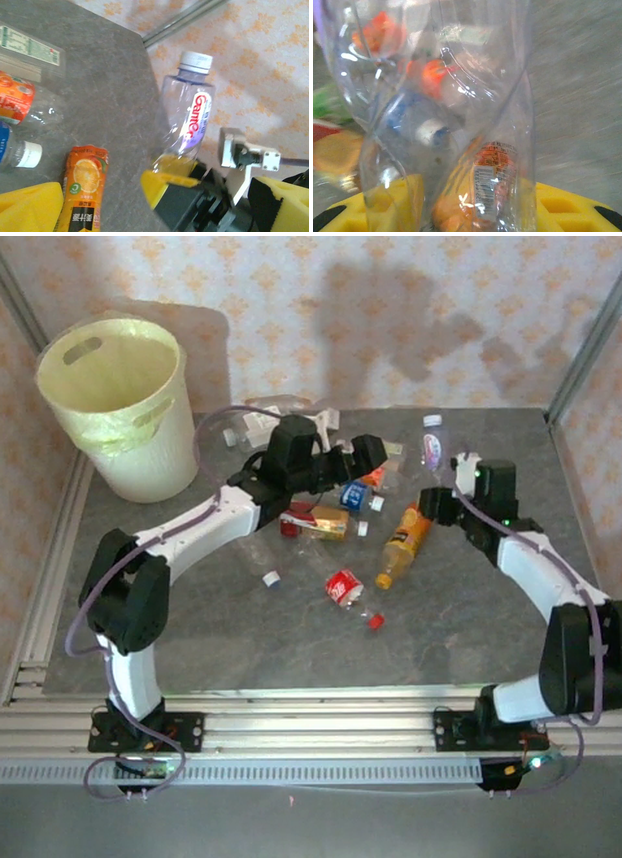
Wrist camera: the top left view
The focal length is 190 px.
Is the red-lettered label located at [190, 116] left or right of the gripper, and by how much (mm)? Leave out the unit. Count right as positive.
36
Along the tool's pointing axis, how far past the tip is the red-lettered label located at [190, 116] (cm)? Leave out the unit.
10.3
